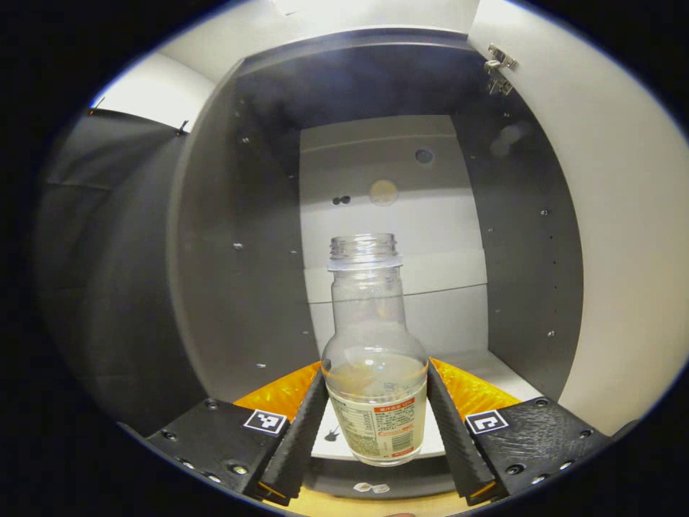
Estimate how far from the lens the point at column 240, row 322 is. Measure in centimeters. 23.8cm.
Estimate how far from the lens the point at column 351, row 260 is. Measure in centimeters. 10.7cm.
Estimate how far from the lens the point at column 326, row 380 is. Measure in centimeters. 11.2cm.
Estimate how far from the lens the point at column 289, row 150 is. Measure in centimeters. 42.4cm.
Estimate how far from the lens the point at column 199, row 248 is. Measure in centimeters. 19.2cm.
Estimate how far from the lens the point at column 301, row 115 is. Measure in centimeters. 40.3cm.
